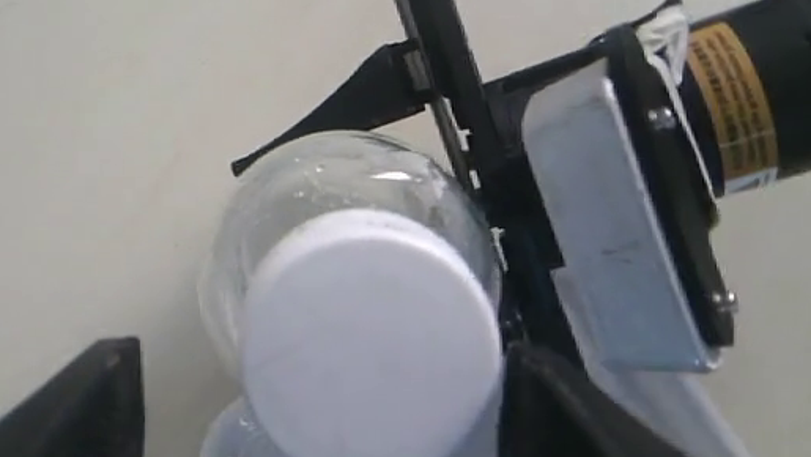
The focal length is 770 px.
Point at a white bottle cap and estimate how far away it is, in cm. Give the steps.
Location: (372, 353)
Opposite edges: (241, 345), (499, 345)
Size in pixels = 499 - 241 = 258 px
True size ~ 3.3 cm
Depth = focal length * true size / size in pixels = 770 * 3.3 / 258 = 9.8 cm
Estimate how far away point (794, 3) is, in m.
0.22
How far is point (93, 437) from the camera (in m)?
0.10
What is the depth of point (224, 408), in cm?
33.5
